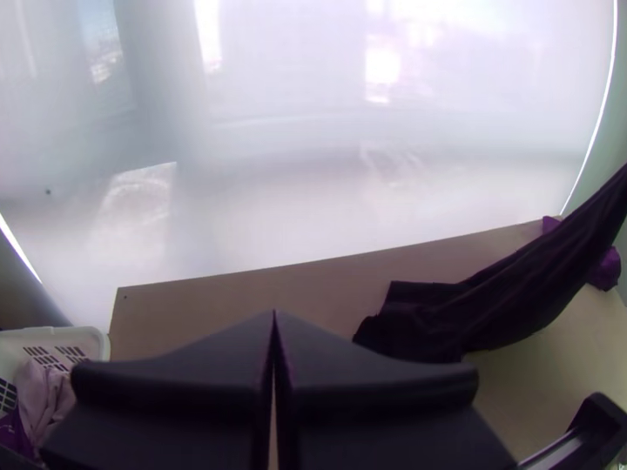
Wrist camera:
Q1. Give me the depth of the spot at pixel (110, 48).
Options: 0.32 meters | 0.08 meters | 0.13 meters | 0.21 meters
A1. 0.32 meters

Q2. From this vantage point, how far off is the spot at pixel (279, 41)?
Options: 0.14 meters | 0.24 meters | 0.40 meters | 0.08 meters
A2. 0.40 meters

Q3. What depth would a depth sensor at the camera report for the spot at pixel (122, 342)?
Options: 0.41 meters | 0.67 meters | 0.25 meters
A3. 0.41 meters

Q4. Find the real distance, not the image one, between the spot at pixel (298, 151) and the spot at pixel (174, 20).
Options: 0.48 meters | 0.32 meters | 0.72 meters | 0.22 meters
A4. 0.32 meters

